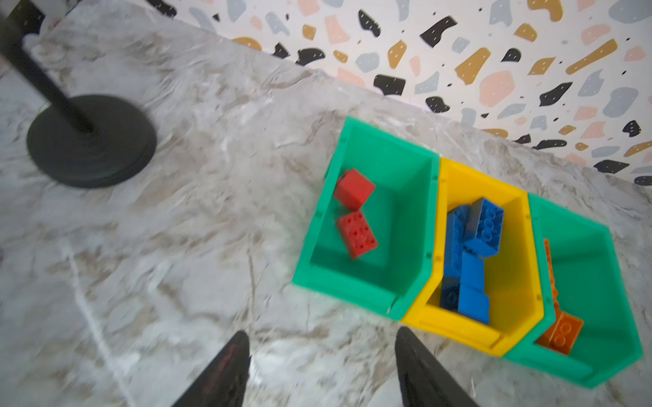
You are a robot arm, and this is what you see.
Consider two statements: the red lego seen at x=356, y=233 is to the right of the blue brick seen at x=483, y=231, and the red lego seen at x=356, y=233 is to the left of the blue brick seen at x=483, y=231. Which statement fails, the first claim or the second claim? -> The first claim
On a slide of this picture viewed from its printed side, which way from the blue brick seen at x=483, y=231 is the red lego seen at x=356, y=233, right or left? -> Left
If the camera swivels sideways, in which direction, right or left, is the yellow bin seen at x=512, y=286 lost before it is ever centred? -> Left
